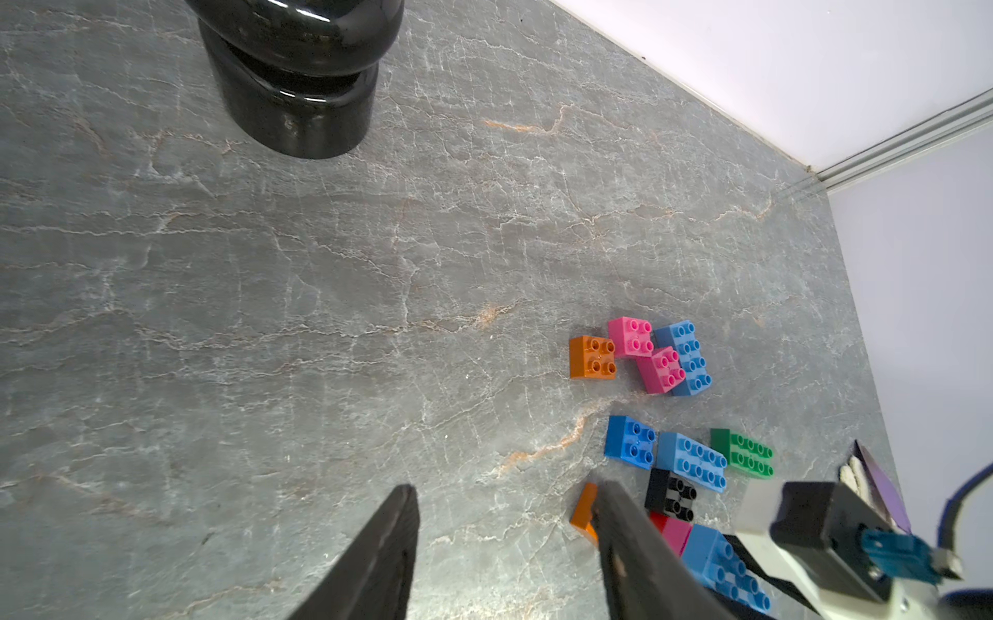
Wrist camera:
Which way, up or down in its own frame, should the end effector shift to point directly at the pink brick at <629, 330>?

down

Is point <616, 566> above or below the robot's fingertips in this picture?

below

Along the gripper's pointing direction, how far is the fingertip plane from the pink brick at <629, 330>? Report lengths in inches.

8.0

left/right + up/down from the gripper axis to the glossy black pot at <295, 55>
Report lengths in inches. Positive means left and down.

[+3.8, -4.4]

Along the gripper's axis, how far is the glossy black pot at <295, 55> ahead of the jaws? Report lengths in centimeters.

13.3

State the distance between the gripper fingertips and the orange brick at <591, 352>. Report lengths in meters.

0.207

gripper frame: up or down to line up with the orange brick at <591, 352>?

down

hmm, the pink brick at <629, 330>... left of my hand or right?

right

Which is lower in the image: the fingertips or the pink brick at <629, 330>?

the fingertips

